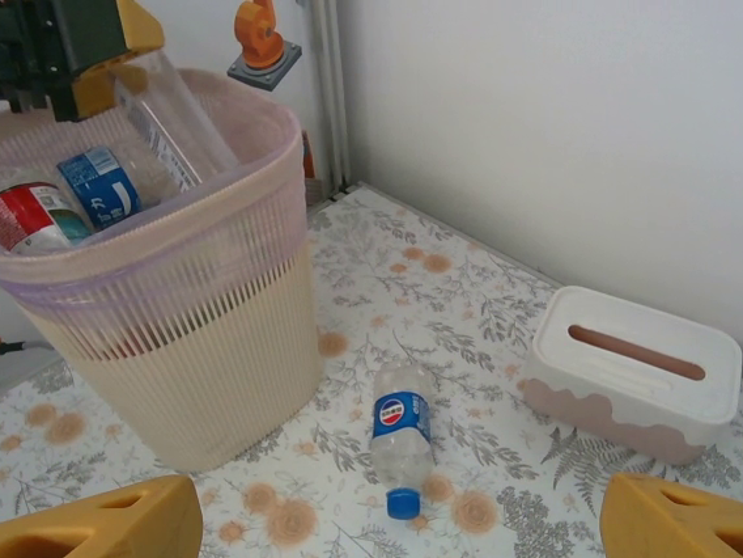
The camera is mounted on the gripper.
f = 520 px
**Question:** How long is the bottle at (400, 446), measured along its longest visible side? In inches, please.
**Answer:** My estimate is 6.3 in.

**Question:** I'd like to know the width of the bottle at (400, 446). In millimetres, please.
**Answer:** Around 55 mm, I'd say.

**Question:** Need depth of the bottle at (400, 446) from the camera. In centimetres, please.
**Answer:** It's roughly 47.9 cm from the lens.

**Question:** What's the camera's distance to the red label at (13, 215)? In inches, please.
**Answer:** It's about 14.9 in away.

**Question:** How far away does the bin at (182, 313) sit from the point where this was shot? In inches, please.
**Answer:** The depth is 14.6 in.

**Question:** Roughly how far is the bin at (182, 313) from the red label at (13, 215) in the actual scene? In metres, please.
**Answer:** Looks like 0.149 m.

